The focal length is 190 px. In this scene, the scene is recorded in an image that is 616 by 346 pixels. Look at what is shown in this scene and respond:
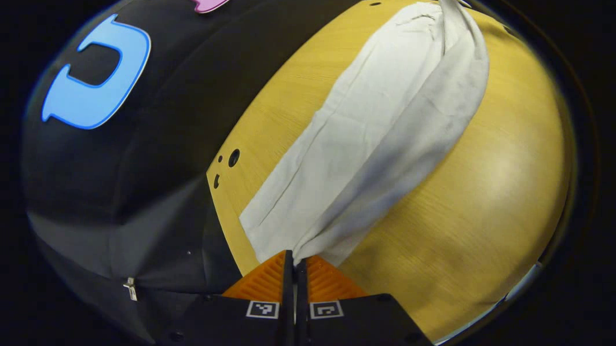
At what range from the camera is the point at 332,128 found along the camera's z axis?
272 millimetres

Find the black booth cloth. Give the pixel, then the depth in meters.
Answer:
(157,132), 0.345 meters

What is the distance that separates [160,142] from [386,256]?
1.794 feet

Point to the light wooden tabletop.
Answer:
(475, 202)

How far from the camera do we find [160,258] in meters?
0.366

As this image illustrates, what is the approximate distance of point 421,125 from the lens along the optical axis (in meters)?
0.169

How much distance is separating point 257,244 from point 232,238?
0.311 feet

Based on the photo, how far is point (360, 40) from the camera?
33.6 cm

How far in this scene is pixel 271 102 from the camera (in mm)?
465

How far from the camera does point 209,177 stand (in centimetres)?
52.6

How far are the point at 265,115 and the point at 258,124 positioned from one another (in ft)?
0.109

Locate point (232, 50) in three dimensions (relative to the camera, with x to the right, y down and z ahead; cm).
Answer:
(-18.8, -36.0, 34.9)

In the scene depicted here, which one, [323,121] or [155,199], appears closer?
[323,121]

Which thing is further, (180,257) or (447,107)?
(180,257)

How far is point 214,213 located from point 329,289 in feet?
1.863

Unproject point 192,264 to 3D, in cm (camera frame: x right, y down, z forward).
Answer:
(-35.3, 32.7, 42.8)

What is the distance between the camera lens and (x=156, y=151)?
37.1 cm

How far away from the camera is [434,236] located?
139mm

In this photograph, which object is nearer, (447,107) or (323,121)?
(447,107)
